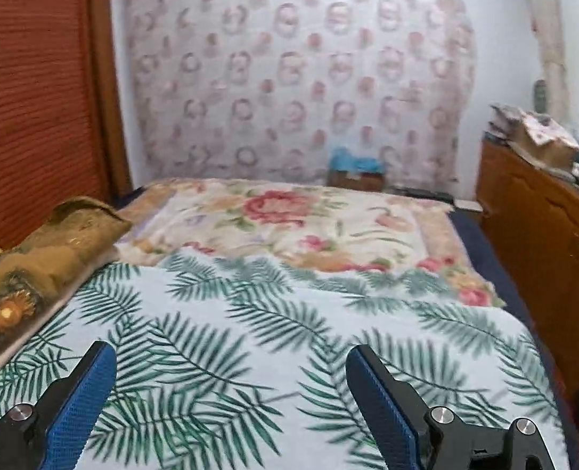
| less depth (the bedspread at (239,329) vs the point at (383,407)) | point at (383,407) |
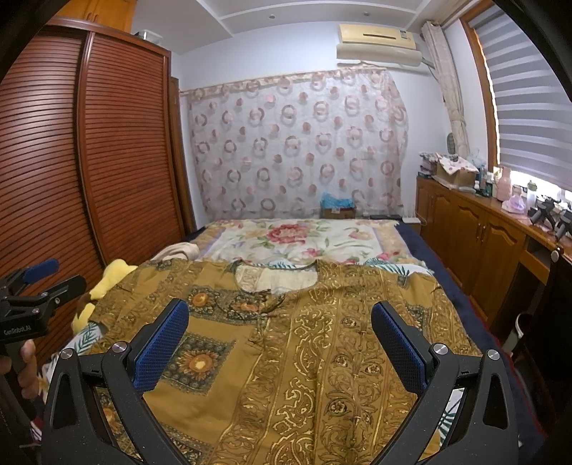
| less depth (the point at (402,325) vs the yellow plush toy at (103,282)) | point at (402,325) |
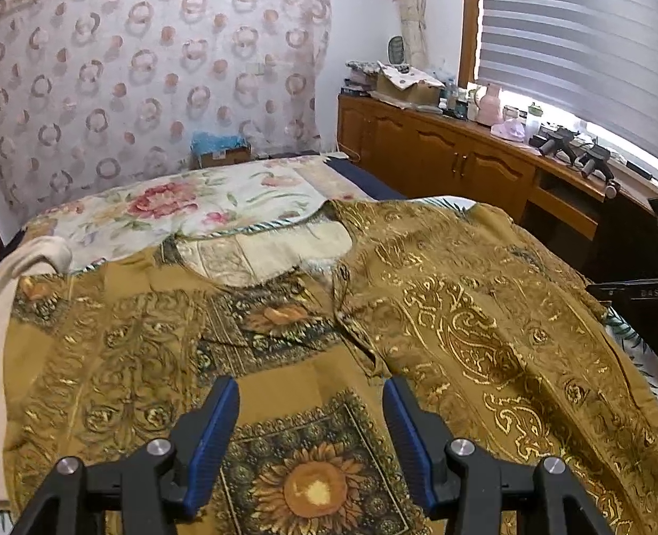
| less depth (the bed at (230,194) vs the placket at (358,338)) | placket |
